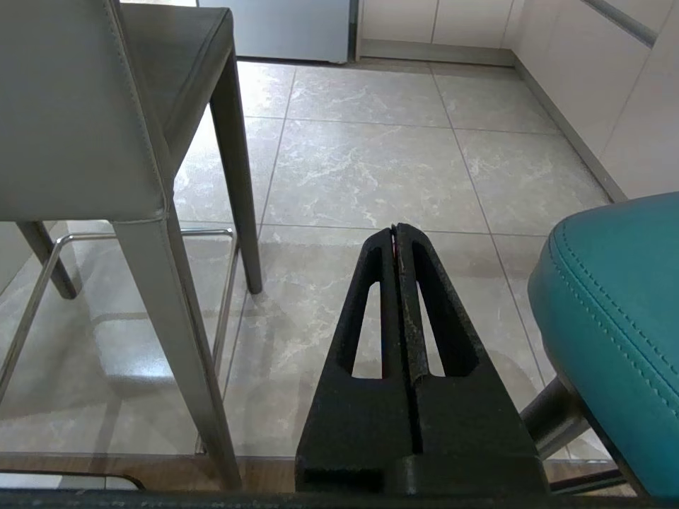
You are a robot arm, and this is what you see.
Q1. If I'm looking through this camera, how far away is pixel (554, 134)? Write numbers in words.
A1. one hundred sixty-eight centimetres

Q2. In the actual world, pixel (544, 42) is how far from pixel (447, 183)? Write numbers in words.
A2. eighty-two centimetres

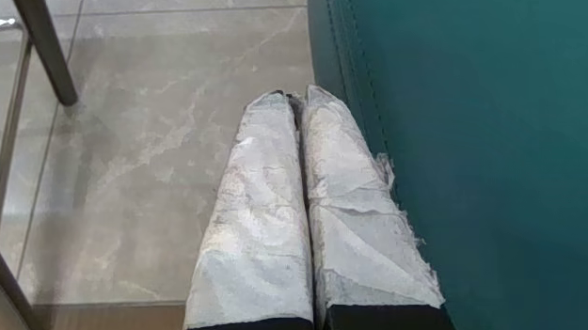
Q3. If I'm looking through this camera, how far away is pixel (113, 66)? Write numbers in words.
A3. one hundred eight centimetres

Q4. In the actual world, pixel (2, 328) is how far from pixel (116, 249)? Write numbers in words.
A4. eighteen centimetres

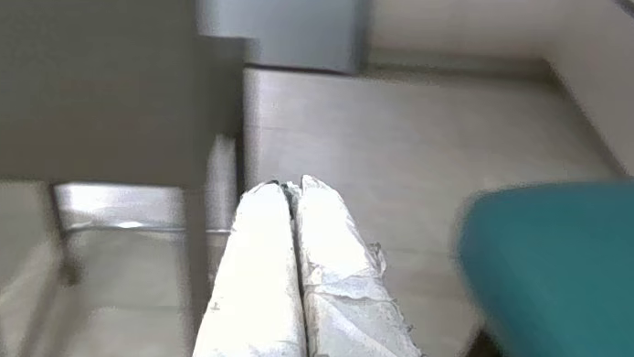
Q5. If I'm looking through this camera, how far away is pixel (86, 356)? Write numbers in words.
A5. one hundred eleven centimetres

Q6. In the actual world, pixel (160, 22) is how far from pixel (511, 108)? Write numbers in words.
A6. one hundred ninety-three centimetres

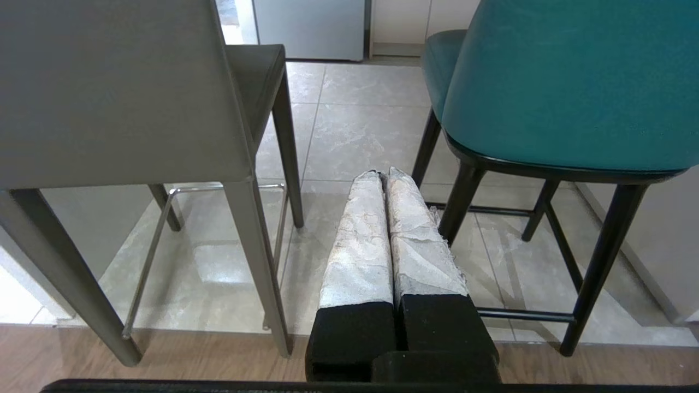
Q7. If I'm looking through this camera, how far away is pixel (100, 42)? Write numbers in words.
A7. thirty-five centimetres

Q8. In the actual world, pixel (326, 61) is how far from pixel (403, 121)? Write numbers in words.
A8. eighty centimetres

